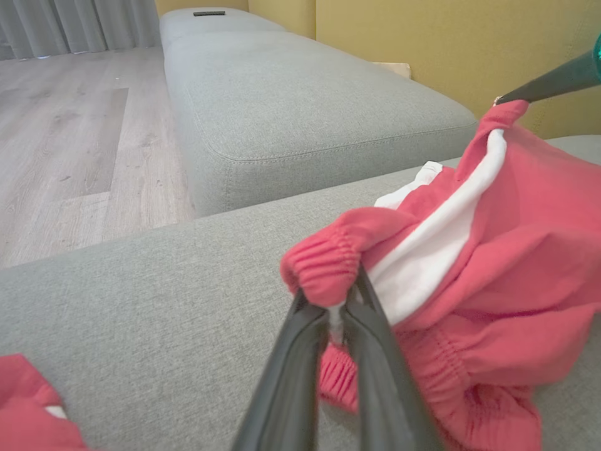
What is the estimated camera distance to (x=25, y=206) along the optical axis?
0.967 metres

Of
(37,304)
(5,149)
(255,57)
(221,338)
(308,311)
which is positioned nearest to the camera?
(308,311)

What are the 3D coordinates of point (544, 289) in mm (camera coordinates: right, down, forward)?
(105, 27, 118)

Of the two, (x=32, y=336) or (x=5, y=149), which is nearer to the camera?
(x=32, y=336)

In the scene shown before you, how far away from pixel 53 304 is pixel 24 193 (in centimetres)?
108.8

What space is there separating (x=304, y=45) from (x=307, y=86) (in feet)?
1.606

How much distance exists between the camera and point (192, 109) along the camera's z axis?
0.620 m

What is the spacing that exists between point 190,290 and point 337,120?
1.308 feet

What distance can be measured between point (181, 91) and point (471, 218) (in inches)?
30.47

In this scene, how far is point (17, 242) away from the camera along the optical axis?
837 millimetres

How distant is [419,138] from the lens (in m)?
0.524

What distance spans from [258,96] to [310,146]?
0.175 metres

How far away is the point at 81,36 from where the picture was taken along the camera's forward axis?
2.815 meters

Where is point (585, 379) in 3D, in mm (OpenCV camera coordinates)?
(146, 79, 134)

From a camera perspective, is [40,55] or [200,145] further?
[40,55]

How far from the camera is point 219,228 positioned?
26.9cm

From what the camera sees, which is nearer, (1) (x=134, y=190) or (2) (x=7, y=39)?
(1) (x=134, y=190)

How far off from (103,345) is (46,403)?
0.036 metres

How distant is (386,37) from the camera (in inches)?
35.54

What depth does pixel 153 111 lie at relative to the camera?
63.15 inches

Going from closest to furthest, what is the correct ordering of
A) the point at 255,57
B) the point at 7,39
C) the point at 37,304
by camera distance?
1. the point at 37,304
2. the point at 255,57
3. the point at 7,39

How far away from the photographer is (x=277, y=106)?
0.534 metres

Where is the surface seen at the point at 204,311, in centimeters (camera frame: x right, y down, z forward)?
(-5.7, 5.1, 18.7)
